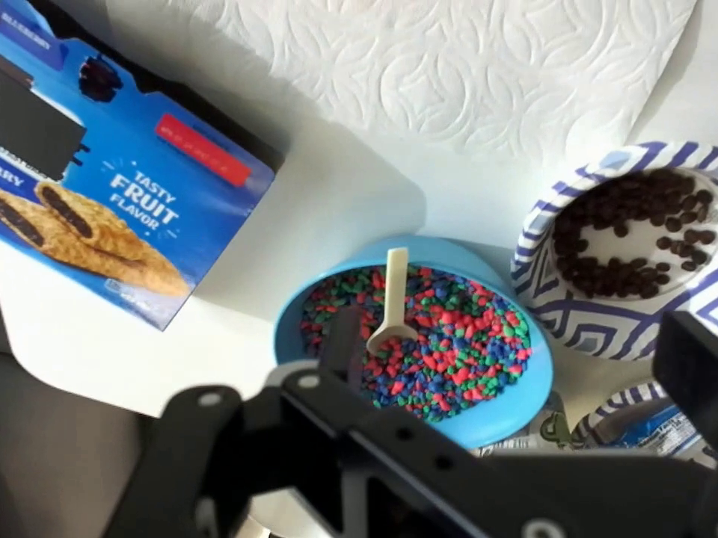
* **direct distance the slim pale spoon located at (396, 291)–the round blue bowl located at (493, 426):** 13.8 centimeters
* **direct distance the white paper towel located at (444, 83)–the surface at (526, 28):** 4.9 centimeters
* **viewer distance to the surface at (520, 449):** 36.0 centimeters
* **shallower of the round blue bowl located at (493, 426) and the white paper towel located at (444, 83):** The white paper towel
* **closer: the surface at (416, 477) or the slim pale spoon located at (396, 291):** The surface at (416, 477)
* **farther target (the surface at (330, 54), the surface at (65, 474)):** The surface at (65, 474)
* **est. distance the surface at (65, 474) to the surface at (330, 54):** 129.7 centimeters
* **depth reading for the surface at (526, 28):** 26.4 centimeters
